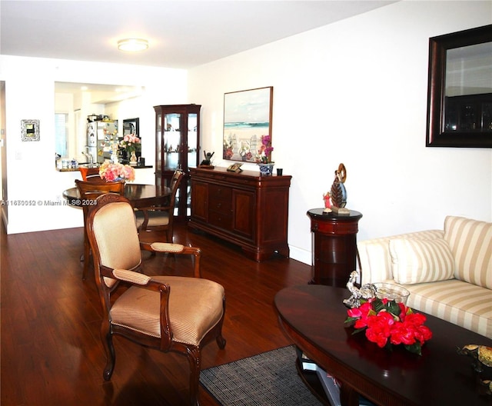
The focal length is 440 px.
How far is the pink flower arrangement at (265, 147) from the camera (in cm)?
524.2
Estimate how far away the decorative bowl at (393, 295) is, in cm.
209.6
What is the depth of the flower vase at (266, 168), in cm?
508.2
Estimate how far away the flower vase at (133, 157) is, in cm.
748.2
